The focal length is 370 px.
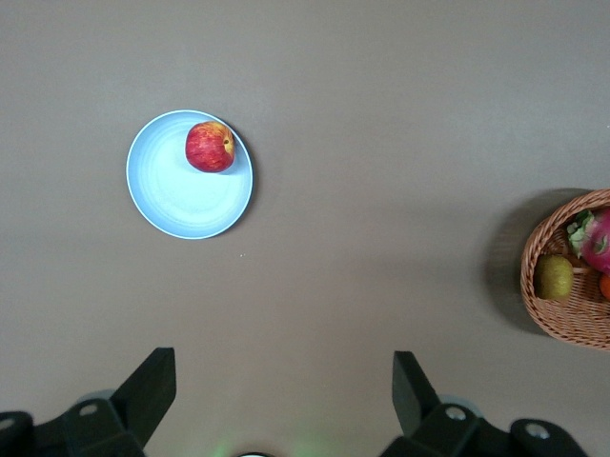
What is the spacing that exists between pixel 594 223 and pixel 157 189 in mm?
651

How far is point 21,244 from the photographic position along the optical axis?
631 mm

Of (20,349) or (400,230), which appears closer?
(400,230)

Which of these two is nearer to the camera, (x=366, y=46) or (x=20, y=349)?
(x=366, y=46)

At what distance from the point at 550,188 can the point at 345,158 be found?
0.33 meters

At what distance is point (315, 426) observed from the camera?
679mm

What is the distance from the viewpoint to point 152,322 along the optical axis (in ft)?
2.13

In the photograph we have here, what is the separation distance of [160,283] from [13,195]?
0.929ft

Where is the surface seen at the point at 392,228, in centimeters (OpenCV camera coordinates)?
(13.7, -0.6, 60.2)

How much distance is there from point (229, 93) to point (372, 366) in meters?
0.52

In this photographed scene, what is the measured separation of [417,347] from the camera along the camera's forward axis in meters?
0.64

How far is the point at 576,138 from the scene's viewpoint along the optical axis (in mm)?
565

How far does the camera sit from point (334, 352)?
64.8 centimetres

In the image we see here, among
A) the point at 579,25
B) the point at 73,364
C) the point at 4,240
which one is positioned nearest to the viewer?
the point at 579,25

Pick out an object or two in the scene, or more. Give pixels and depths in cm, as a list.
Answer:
- blue plate (181, 194): 59.7 cm
- basket (562, 324): 58.3 cm
- apple (210, 146): 51.1 cm

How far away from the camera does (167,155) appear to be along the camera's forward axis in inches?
23.08

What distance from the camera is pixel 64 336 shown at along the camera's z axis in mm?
662

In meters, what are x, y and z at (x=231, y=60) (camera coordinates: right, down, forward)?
(-0.117, -0.263, 0.560)
